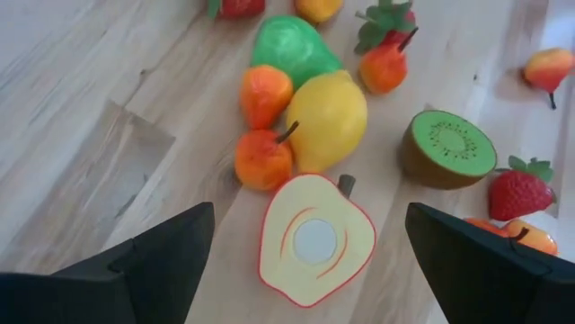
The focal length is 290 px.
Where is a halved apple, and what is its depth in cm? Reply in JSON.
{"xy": [318, 230], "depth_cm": 13.4}
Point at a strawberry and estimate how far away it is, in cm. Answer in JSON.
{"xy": [522, 196], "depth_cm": 18.4}
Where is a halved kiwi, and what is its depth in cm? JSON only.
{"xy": [447, 156], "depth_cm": 16.0}
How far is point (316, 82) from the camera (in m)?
0.151
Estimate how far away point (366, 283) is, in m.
0.166
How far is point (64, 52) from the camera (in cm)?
15.2
